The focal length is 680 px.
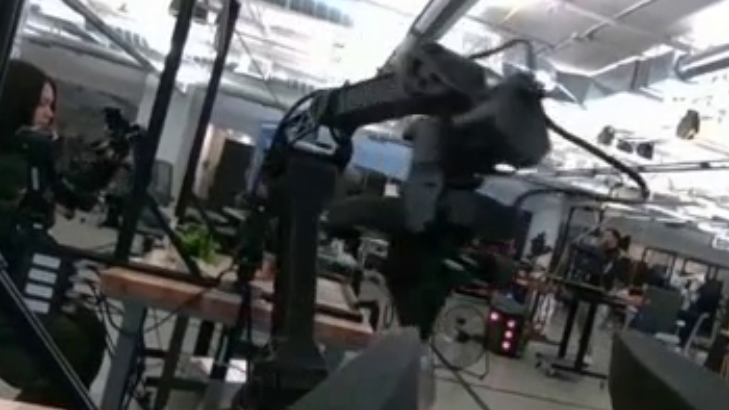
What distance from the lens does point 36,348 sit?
0.72 m

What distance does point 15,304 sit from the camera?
728 mm

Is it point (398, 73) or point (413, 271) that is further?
point (398, 73)

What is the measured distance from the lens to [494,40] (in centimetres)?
558.3

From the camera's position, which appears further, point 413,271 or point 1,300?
point 1,300

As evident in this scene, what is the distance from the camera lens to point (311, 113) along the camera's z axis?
81.6 centimetres

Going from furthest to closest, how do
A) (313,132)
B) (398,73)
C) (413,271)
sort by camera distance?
(313,132)
(398,73)
(413,271)

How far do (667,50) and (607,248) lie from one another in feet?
5.46

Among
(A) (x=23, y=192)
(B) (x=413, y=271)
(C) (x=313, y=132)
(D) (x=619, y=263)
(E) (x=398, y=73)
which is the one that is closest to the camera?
(B) (x=413, y=271)

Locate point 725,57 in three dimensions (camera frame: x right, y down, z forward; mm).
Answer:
(2460, -1016, 4355)

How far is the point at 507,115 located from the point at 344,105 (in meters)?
0.27

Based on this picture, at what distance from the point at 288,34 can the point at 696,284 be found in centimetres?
385.9

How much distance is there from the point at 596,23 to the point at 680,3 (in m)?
0.77

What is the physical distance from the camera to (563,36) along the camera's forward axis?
17.580 feet

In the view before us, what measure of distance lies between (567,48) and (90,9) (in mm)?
3711

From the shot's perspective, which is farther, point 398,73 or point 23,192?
point 23,192

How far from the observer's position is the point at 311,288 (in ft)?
2.50

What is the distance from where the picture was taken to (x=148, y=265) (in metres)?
2.18

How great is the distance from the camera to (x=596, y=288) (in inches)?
213.76

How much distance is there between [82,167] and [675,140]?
15.759 ft

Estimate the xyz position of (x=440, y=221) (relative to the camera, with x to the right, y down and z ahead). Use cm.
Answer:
(6.4, 1.4, 55.7)

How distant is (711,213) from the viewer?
210.72 inches

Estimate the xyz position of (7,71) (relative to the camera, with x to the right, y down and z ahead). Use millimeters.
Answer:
(-352, -132, 738)
